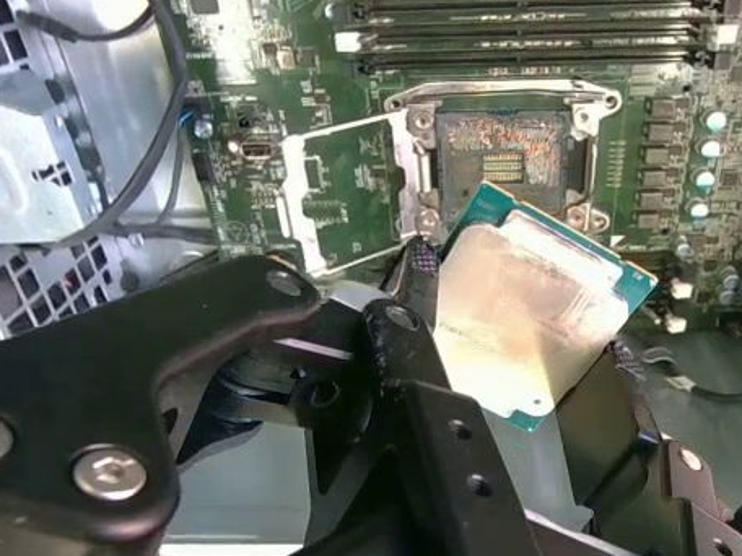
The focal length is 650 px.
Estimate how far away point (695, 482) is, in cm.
11.2
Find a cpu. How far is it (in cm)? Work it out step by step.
Position in the image: (529, 309)
Edge pixels: (441, 266), (596, 357)
Size in the image = sqrt((596 - 441)^2 + (357 - 266)^2) = 180 px
Real size: about 4.2 cm
Distance from the camera = focal length * real size / size in the image = 650 * 4.2 / 180 = 15.2 cm
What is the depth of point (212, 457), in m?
0.275
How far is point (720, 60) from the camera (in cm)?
25.0
